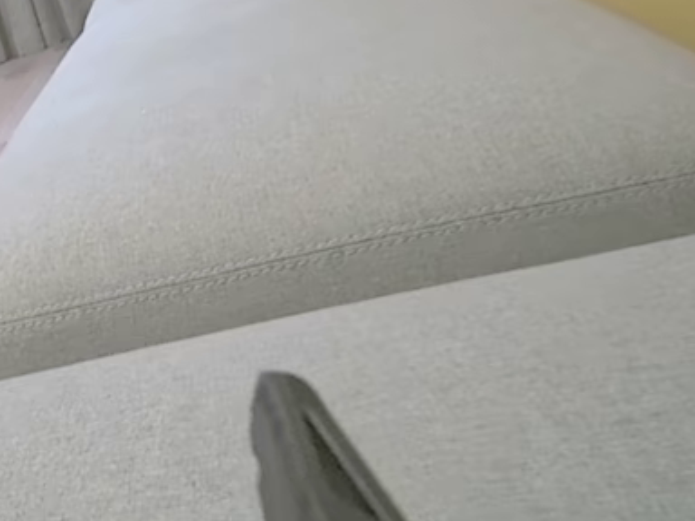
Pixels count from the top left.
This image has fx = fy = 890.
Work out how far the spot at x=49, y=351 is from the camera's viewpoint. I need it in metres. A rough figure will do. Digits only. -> 0.51
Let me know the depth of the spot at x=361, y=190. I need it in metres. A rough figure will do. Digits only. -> 0.54
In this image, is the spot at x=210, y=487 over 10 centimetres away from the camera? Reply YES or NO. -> YES
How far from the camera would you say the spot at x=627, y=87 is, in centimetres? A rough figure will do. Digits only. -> 61
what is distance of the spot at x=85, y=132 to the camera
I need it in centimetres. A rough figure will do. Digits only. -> 72
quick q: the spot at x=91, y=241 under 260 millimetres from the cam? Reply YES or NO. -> NO
